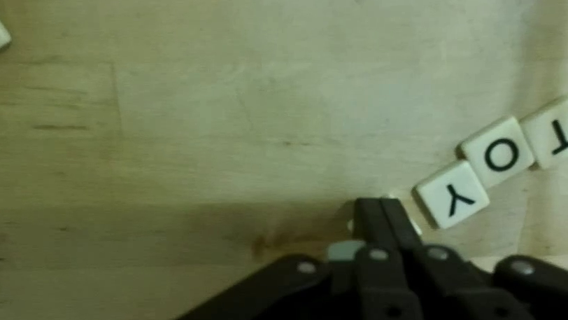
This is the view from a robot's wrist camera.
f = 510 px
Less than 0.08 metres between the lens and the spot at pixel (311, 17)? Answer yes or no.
no
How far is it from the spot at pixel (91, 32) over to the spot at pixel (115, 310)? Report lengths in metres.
It's about 0.097 metres.
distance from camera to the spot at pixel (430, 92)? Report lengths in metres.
Close to 0.160 metres.
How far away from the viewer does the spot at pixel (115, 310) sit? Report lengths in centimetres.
Estimated at 18.2 centimetres.
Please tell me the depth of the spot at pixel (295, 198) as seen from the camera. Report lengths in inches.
The camera is 6.7 inches from the spot at pixel (295, 198).
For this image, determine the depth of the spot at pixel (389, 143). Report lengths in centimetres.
16.6 centimetres from the camera.
